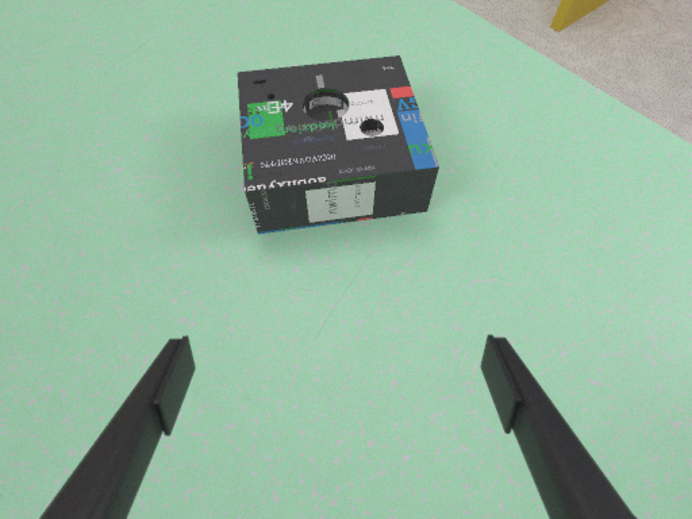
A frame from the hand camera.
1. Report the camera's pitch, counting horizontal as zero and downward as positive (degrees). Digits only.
60
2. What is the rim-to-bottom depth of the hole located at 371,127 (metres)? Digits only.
0.012
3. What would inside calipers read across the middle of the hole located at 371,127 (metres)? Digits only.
0.019
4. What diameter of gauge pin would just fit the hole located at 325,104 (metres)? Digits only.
0.039
